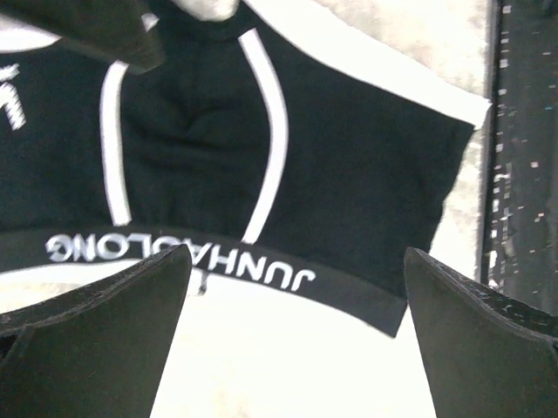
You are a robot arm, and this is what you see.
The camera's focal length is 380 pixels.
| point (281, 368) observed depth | 28.8 cm. |
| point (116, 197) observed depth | 28.0 cm. |
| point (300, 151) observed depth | 27.3 cm. |
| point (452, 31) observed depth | 26.3 cm. |
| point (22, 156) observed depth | 28.3 cm. |
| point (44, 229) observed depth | 28.7 cm. |
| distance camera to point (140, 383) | 11.2 cm. |
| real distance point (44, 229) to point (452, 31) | 33.0 cm. |
